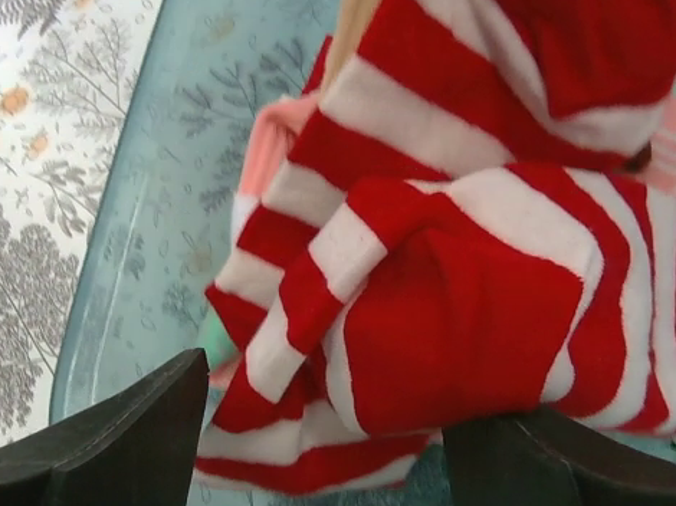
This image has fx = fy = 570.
What depth does the camera see pixel (51, 181) at? -> about 32.7 cm
Work out how far pixel (563, 171) is from pixel (403, 255). -> about 4.0 cm
Pixel (403, 255) is how far from the camera? -> about 11.3 cm
Tell me the distance between pixel (341, 278) and pixel (383, 102). -> about 4.3 cm
